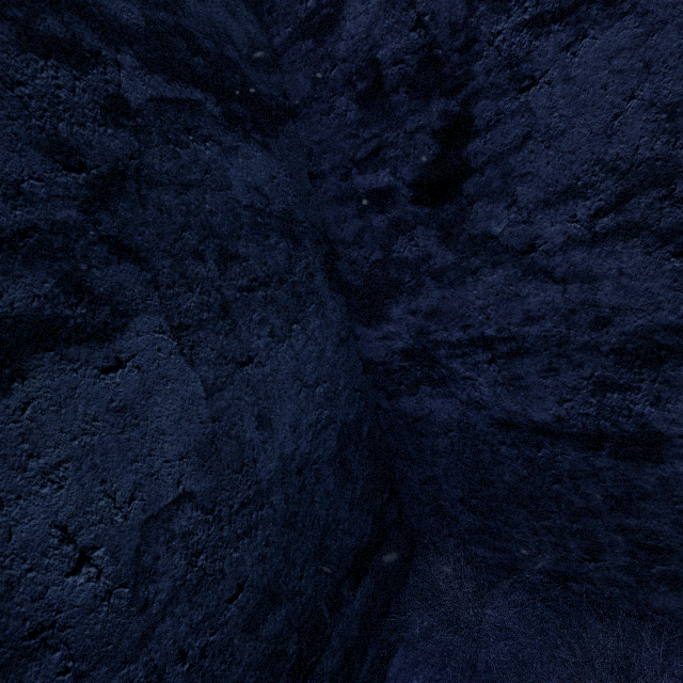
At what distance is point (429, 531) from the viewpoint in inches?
101

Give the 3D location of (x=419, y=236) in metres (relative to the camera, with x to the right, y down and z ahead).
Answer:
(0.46, -0.61, 1.99)

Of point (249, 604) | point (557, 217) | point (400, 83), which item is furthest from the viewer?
point (400, 83)

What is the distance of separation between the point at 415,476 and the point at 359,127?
2343mm

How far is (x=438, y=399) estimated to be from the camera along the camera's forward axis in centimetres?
222

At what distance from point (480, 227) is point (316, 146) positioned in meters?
1.19

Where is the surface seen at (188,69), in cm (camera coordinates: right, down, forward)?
(-74, -131, 165)

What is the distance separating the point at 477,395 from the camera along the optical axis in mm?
2062

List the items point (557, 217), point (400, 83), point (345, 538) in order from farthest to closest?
point (345, 538), point (400, 83), point (557, 217)

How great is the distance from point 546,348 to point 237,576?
6.02 feet

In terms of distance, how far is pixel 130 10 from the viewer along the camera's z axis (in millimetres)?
1462

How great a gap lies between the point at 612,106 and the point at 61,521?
2510 millimetres

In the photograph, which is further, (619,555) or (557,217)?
(619,555)

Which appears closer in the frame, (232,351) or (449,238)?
(232,351)

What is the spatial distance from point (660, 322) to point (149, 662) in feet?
7.88

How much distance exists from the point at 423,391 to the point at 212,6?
249 centimetres

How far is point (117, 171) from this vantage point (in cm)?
133

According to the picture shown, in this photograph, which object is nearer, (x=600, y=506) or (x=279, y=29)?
(x=600, y=506)

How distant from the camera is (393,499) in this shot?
8.29 feet

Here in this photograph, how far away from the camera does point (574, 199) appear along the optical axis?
1.55 meters

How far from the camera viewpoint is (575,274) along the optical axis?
5.33ft

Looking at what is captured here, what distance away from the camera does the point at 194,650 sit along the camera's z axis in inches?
51.1

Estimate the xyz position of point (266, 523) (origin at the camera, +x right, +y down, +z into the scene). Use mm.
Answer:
(-359, 868, 1630)
